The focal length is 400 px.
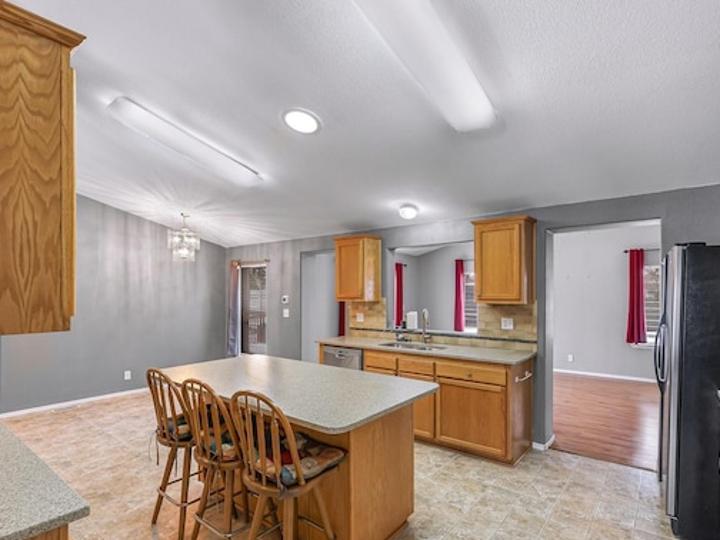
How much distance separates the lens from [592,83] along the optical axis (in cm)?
217

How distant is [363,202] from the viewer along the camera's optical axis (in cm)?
415

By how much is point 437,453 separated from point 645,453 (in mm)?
1820

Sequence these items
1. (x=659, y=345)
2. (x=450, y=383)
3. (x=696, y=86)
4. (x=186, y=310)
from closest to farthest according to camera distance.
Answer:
(x=696, y=86) → (x=659, y=345) → (x=450, y=383) → (x=186, y=310)

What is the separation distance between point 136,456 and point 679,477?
399cm

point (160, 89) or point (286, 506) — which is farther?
point (160, 89)

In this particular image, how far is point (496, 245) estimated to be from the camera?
3.67 metres

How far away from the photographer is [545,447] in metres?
3.58

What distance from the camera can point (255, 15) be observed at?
80.5 inches

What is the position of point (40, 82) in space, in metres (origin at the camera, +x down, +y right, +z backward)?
(-0.47, -0.80, -1.02)

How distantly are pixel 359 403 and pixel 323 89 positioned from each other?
1.86 meters

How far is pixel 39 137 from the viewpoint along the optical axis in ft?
3.32

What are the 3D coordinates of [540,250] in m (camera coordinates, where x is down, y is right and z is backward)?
(-0.17, 1.63, -3.68)

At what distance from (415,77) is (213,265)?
212 inches

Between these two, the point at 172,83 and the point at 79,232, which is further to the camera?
the point at 79,232

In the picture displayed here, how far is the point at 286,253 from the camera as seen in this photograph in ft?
19.3

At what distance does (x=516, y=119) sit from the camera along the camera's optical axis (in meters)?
2.55

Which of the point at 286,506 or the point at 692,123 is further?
the point at 692,123

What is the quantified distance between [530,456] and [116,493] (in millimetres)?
3288

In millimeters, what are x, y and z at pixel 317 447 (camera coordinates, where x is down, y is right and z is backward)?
(906, -215, -2010)

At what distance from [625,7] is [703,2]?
0.92 feet

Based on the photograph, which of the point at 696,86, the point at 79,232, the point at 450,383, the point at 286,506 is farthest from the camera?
the point at 79,232

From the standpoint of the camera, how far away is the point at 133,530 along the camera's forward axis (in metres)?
2.36
